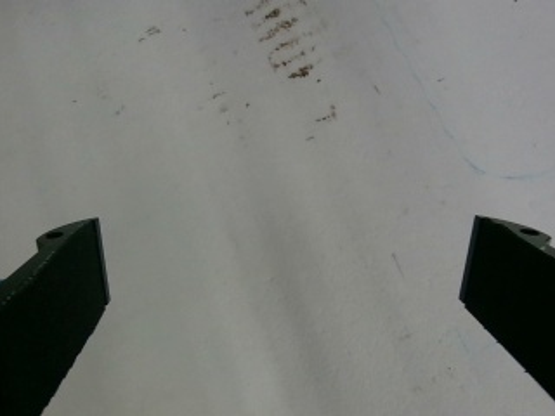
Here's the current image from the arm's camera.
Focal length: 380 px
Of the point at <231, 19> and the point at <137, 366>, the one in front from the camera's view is the point at <137, 366>.
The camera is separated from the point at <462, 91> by 23.9 centimeters.
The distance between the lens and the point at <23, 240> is 22.2 centimeters.
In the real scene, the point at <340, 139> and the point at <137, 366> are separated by 18.1 centimeters, point to point.
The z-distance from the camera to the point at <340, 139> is 23.4 centimeters.
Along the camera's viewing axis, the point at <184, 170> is 22.9 centimeters out.
